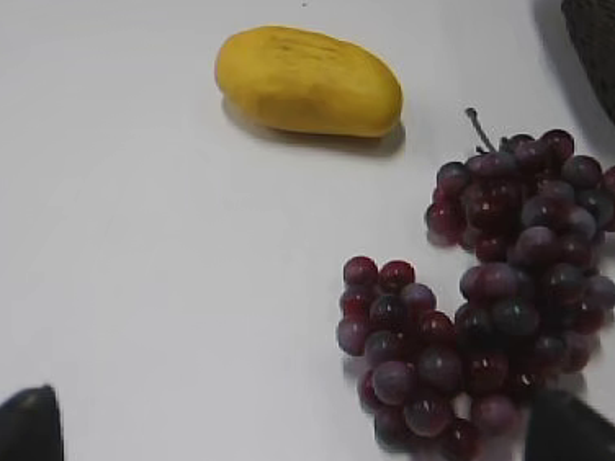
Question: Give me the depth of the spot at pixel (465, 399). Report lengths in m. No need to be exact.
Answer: 0.38

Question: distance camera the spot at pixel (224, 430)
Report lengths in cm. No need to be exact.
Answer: 38

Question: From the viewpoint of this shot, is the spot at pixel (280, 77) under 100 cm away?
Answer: yes

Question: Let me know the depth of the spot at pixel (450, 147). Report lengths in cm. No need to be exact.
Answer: 50

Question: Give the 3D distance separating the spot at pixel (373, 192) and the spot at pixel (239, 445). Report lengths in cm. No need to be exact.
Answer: 17

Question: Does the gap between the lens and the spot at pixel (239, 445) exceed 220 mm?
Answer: yes

